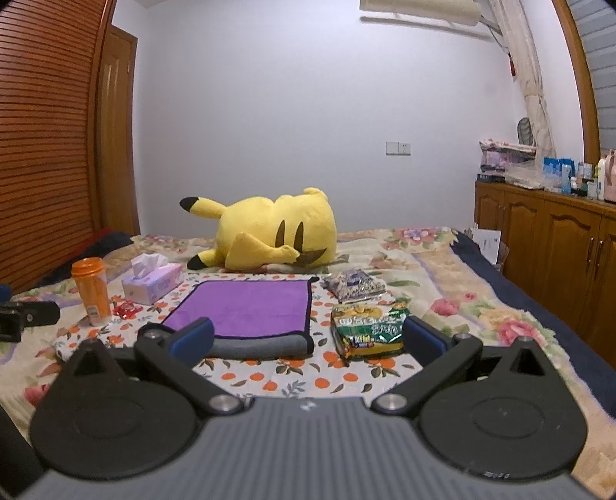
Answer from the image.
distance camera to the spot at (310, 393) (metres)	0.34
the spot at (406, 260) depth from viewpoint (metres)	0.92
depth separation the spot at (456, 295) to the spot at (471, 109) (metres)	0.98
